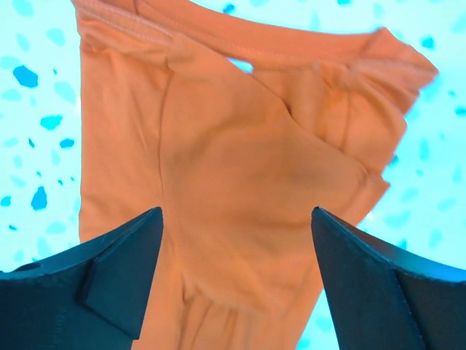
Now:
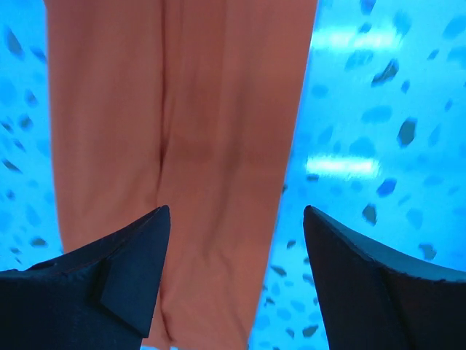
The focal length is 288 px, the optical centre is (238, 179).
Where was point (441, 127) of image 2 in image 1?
out of view
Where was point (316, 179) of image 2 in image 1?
out of view
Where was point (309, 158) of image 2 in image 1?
out of view
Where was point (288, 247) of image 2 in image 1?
out of view
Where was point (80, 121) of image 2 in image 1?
out of view
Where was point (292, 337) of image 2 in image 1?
out of view
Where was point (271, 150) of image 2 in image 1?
out of view
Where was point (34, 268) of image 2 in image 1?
on the gripper
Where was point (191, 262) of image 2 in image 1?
out of view
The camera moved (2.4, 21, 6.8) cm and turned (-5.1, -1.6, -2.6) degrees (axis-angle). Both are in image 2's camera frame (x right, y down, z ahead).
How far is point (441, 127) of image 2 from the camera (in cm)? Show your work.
Same point in image 1: out of view, so can't triangulate
Estimated depth: about 21.2 cm
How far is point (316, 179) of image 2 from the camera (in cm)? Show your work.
Same point in image 1: out of view, so can't triangulate
Estimated depth: about 23.6 cm
